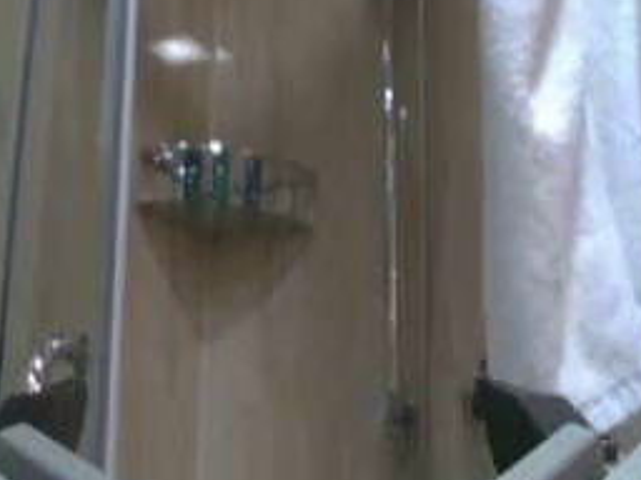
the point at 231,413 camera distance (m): 1.47
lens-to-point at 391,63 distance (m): 1.42
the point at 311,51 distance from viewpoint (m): 1.50
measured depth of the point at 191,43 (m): 1.53
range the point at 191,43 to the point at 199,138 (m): 0.14
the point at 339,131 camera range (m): 1.46
